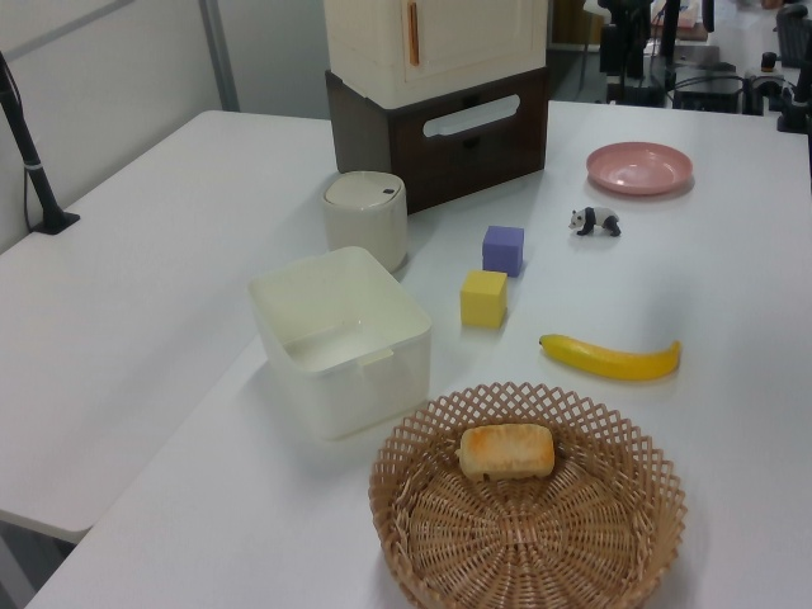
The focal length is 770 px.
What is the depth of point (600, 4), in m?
1.001
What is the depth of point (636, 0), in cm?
97.4
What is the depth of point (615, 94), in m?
1.028
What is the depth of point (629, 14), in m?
0.993
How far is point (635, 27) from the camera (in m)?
1.003
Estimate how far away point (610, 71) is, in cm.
99.6
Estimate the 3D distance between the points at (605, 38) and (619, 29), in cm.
2.0
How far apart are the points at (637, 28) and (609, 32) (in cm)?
5.4
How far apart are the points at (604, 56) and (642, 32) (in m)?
0.095
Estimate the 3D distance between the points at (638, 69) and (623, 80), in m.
0.095
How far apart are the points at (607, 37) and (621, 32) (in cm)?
1.8
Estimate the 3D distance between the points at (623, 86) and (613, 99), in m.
0.023
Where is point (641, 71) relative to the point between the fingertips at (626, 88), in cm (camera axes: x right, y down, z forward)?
2.8, -2.9, 2.1
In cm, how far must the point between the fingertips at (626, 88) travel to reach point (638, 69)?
4.6
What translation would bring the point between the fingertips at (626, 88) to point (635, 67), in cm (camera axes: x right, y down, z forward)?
1.9, -3.5, 2.3
